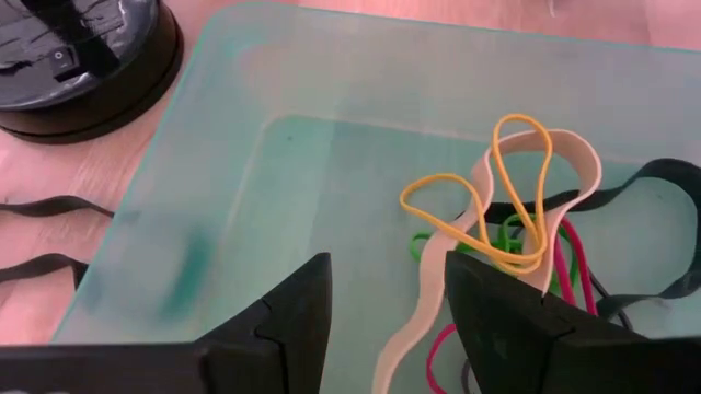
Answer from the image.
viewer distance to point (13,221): 18.9 centimetres.
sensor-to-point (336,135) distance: 20.3 centimetres.
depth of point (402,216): 18.2 centimetres.
